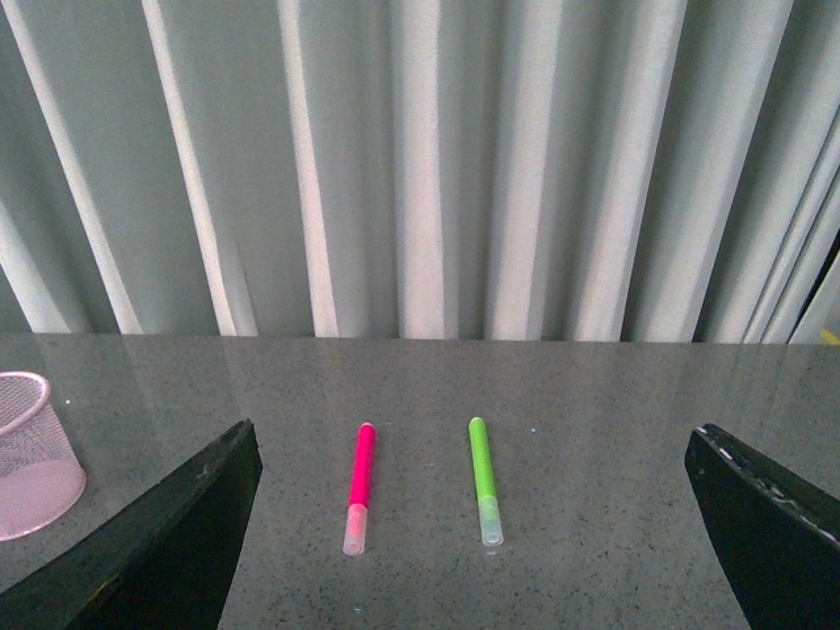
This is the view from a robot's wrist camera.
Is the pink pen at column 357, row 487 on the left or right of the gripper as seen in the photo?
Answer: left
